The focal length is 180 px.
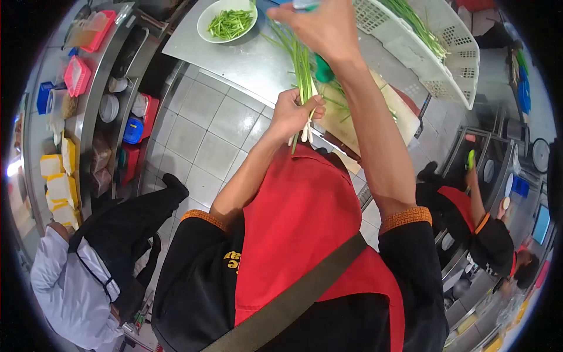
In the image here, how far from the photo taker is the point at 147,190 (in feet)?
4.314

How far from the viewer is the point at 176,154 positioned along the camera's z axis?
129.4 cm

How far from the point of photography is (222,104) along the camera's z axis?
118.5 centimetres

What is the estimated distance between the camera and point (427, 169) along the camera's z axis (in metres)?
1.459

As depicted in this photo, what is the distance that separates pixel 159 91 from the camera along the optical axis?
0.901 meters

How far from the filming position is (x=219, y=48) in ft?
1.171

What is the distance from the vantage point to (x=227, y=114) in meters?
1.205

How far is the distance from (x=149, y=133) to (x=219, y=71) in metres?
1.098

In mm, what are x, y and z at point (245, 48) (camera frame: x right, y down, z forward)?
(-106, -353, 367)

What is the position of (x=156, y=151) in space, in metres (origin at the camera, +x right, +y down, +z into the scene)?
(-1.119, -0.271, 1.252)

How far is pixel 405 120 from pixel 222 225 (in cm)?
56.0

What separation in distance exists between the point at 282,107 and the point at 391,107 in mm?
329

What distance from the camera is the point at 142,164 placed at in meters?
1.199

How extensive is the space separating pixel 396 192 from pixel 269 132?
0.793 ft

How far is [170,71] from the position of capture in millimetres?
868

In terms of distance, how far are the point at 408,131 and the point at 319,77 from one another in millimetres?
390

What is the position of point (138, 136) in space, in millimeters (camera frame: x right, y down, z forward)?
(-1028, -324, 915)
